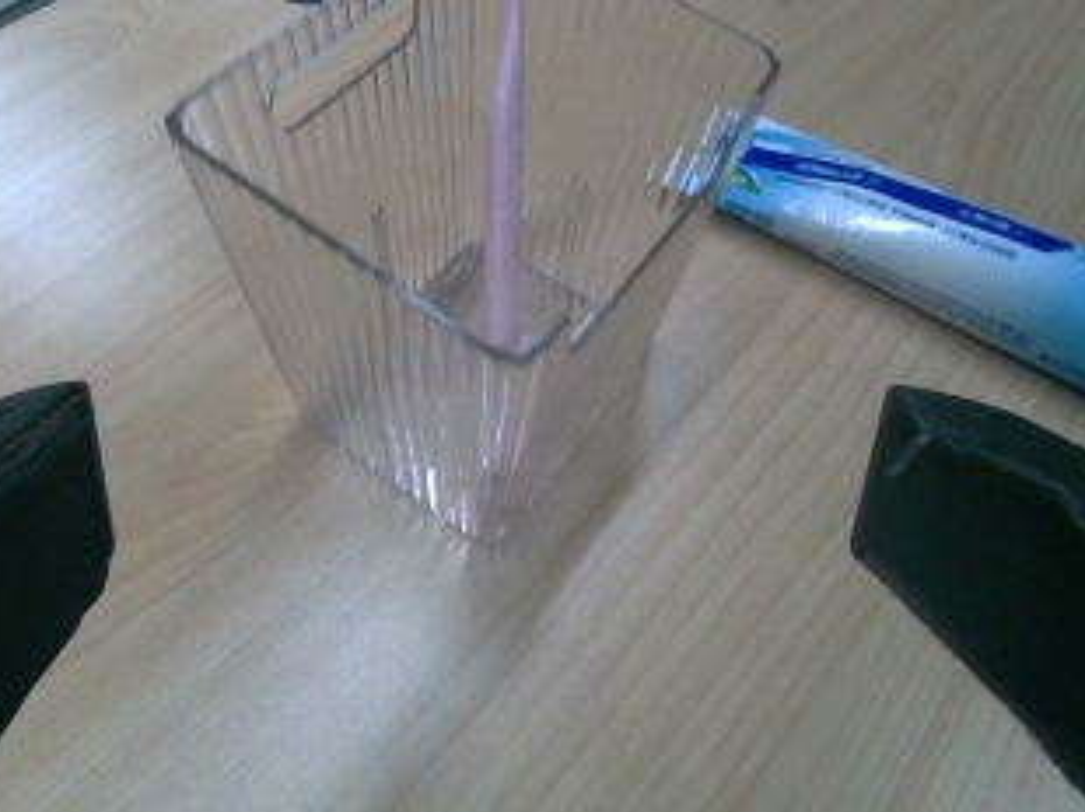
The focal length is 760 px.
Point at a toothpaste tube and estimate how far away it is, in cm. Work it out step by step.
Position in the image: (1034, 292)
Opposite edges: (946, 316), (993, 215)
Span in pixels = sqrt((993 - 946)**2 + (316 - 215)**2) = 111 px
True span ~ 3.5 cm
Distance = focal length * true span / span in pixels = 760 * 3.5 / 111 = 24.0 cm
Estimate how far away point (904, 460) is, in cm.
7.8
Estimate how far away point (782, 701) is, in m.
0.202
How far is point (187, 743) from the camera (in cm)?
20.1
